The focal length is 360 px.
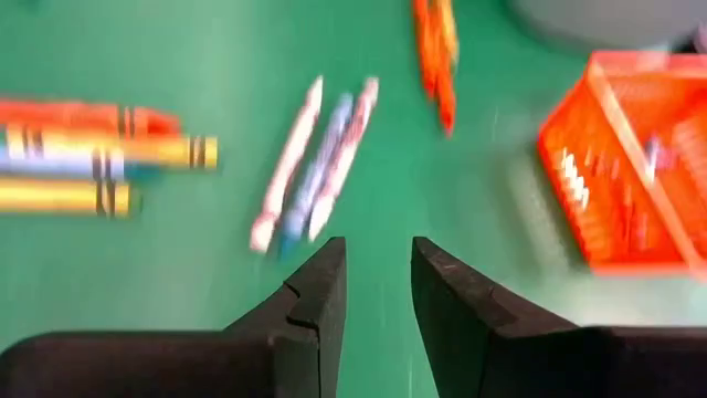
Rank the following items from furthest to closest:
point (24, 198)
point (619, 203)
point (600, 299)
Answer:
point (600, 299) → point (619, 203) → point (24, 198)

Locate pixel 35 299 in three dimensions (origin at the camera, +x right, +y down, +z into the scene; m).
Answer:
(-0.113, 0.036, 0.127)

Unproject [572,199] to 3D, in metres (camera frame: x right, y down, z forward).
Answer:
(0.126, 0.001, 0.204)

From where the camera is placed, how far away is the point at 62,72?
16.2 centimetres

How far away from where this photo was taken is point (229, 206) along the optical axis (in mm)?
160

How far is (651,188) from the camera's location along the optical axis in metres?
0.159

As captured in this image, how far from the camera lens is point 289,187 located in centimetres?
16.9

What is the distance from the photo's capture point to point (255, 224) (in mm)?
157

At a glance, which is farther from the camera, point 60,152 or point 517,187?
point 517,187

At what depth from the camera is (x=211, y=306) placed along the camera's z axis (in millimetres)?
142

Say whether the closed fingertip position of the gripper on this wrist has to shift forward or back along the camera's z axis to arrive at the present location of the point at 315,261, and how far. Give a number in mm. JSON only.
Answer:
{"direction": "back", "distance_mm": 22}

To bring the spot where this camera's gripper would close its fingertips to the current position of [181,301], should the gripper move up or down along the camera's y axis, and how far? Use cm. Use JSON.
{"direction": "down", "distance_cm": 2.2}

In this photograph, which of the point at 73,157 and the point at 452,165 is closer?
the point at 73,157

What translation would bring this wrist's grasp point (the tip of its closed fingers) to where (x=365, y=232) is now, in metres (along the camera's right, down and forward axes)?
(-0.005, -0.001, 0.065)

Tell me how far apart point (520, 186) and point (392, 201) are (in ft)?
0.282

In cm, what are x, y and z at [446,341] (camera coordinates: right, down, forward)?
(2.1, 3.1, 7.8)

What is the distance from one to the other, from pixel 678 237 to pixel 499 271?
0.074 m

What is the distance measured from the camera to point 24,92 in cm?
15.4

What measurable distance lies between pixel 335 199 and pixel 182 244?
69 millimetres

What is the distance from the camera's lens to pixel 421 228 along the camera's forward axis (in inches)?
7.24

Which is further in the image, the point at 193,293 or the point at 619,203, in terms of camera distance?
the point at 619,203

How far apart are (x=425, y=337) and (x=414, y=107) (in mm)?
153

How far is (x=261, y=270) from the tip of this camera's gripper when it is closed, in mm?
68

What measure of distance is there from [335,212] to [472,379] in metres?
0.114

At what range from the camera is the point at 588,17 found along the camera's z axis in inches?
9.75

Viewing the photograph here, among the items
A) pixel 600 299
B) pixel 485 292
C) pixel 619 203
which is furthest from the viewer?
pixel 600 299

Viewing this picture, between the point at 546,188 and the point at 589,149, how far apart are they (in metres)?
0.038
